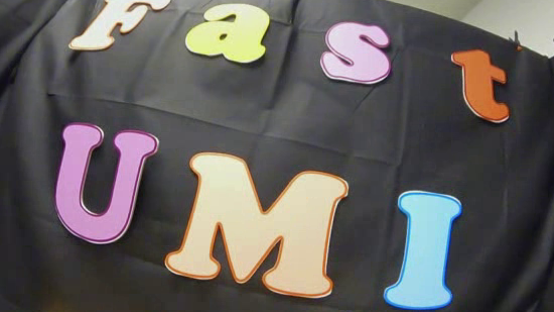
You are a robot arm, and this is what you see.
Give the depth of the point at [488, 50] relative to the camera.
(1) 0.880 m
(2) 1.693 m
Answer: 1
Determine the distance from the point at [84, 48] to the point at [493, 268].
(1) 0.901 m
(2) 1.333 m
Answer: 2
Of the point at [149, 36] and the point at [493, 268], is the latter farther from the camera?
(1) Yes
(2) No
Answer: 2
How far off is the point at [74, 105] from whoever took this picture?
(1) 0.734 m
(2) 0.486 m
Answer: 1
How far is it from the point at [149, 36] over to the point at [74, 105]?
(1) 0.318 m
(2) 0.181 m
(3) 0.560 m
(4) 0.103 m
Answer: 1
